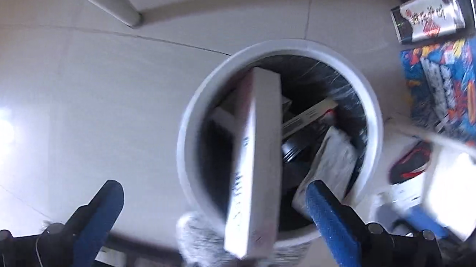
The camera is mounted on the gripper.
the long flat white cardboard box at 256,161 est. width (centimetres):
6
